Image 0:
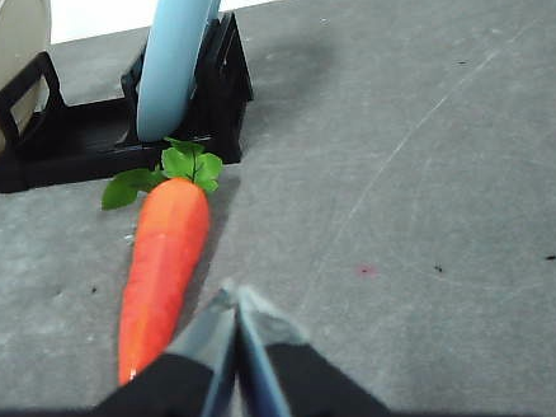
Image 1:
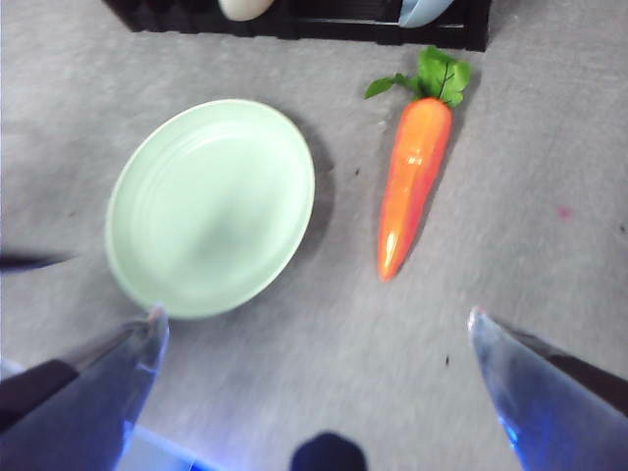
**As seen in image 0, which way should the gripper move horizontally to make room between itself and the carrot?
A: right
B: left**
A: right

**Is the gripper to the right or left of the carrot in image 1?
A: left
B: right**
A: left

